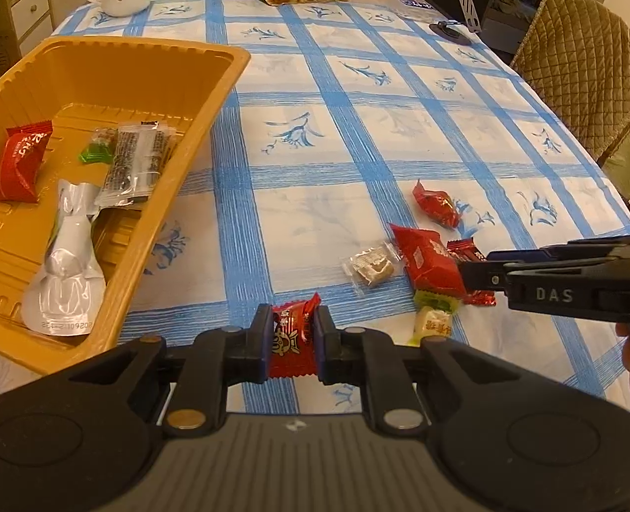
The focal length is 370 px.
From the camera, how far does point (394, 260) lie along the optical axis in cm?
24.8

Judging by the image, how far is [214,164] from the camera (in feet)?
0.888

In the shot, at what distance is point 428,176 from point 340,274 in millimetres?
138

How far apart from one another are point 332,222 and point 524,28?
366.5 cm

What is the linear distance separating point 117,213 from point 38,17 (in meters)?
1.223

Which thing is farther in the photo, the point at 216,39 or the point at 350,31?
the point at 350,31

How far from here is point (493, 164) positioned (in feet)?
1.133

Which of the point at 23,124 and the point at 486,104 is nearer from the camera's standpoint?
the point at 23,124

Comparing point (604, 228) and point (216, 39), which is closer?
point (604, 228)

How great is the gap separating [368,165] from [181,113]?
170 millimetres

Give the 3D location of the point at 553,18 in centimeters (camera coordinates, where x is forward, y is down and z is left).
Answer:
(69.5, -62.2, -67.0)

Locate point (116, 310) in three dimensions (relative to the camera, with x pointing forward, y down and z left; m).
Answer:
(0.130, 0.023, 0.077)

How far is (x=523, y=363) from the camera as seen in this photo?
22.4 cm

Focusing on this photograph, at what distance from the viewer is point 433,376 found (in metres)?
0.085

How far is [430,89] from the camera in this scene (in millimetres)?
412

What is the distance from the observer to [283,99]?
1.111 ft

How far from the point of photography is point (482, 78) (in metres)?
0.474
